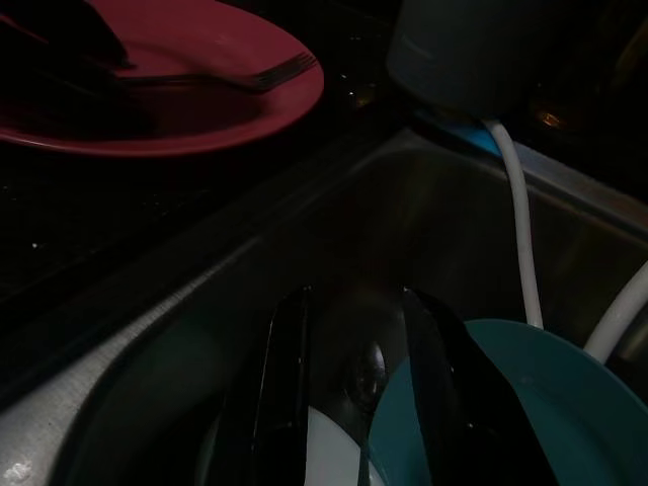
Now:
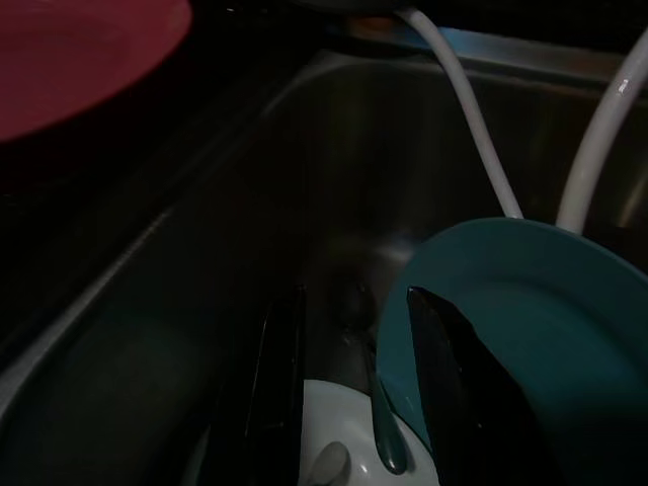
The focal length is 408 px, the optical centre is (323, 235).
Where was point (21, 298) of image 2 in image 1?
[140, 283]
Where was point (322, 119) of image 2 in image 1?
[391, 188]
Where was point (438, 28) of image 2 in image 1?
[513, 143]
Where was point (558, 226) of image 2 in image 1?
[584, 350]
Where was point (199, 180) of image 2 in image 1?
[287, 217]
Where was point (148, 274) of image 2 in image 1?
[226, 287]
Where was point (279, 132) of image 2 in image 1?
[355, 189]
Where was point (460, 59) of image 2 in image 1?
[525, 173]
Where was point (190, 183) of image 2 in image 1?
[280, 218]
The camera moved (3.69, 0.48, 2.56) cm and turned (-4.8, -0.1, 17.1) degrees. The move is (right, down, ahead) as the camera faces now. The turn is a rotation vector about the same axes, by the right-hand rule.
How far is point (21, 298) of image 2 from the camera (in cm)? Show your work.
Same point in image 1: (140, 283)
Lens distortion: small
Corrected for the turn = (140, 283) rotated by (4.8, 0.1, -17.1) degrees = (160, 300)
Parallax in x = 160 - 21 = 139 px
Pixels from centre = 160 - 323 = -163 px
Depth = (focal length × move right - pixels from centre × move ahead) / parallax = (408 × 3.69 - (-163) × 2.56) / 139 = (1505.52 - (-417.28)) / 139 = 1922.8 / 139 = 13.8 cm
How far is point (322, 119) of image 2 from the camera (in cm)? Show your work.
Same point in image 1: (391, 188)
Lens distortion: small
Corrected for the turn = (391, 188) rotated by (4.8, 0.1, -17.1) degrees = (371, 135)
Parallax in x = 371 - 322 = 49 px
Pixels from centre = 371 - 323 = 48 px
Depth = (focal length × move right - pixels from centre × move ahead) / parallax = (408 × 3.69 - 48 × 2.56) / 49 = (1505.52 - 122.88) / 49 = 1382.64 / 49 = 28.2 cm
